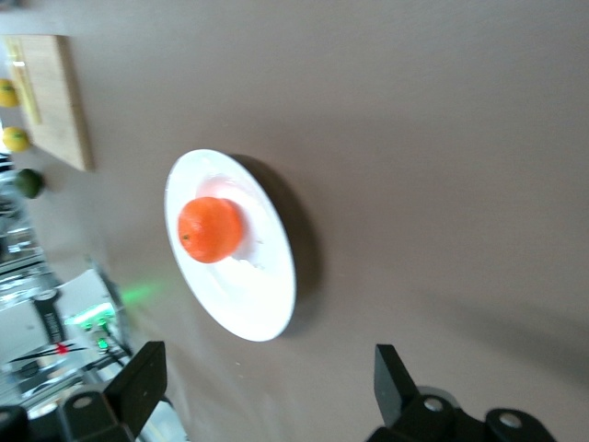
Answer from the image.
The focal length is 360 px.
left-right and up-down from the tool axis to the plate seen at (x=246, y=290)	left by 1.9 in and down by 2.0 in
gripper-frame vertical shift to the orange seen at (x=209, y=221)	up by 1.5 in
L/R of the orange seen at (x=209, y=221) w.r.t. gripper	left
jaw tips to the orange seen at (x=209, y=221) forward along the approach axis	8.0 in
